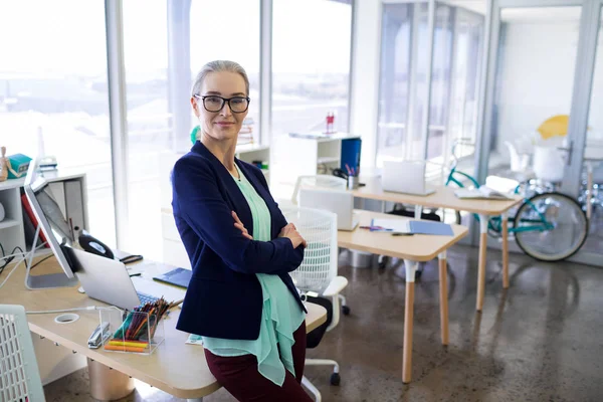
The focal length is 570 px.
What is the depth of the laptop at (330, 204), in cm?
353.1
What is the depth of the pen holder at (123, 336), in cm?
195.0
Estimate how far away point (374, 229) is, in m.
3.668
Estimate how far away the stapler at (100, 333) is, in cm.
196.3
